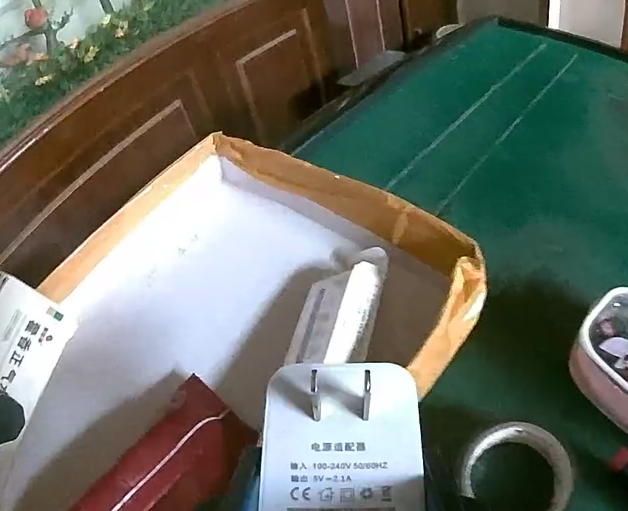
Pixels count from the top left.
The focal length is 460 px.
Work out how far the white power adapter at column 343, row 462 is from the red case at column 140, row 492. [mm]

134 millimetres

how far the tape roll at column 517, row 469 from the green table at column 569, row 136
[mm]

299 millimetres

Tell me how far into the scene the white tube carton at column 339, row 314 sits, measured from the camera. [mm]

227 millimetres

